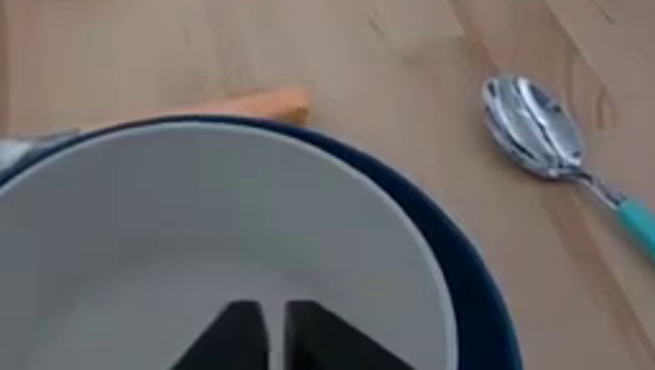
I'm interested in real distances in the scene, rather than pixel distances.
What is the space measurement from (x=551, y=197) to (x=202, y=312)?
15.6 centimetres

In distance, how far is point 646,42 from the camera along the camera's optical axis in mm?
436

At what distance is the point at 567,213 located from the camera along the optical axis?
0.354 meters

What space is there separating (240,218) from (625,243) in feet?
0.509

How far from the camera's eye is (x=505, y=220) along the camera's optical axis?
1.145 ft

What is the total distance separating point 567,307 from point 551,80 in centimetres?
13.7

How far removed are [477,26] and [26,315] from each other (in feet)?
0.921

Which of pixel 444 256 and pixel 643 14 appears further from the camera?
pixel 643 14

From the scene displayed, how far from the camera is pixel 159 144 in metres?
0.298

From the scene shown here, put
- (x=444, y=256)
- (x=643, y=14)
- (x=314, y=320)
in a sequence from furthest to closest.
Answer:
(x=643, y=14) → (x=444, y=256) → (x=314, y=320)

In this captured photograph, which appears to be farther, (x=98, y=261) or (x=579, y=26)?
(x=579, y=26)

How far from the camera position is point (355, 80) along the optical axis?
0.418m

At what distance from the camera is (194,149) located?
0.302 meters

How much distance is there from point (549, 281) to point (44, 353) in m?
0.192

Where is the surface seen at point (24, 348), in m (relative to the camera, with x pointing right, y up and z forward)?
(-0.108, -0.058, 0.280)

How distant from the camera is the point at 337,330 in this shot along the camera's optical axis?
9.7cm

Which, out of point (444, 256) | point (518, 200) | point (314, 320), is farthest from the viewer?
point (518, 200)

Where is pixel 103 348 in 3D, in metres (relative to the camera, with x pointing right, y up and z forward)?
(-0.081, -0.059, 0.288)

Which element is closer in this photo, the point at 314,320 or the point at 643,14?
the point at 314,320

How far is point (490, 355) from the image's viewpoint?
0.244m

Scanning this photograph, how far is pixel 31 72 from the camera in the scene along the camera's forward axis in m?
0.420

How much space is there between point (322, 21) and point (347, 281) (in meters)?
0.206

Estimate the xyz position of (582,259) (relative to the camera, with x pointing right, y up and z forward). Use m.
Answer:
(0.097, -0.029, 0.339)
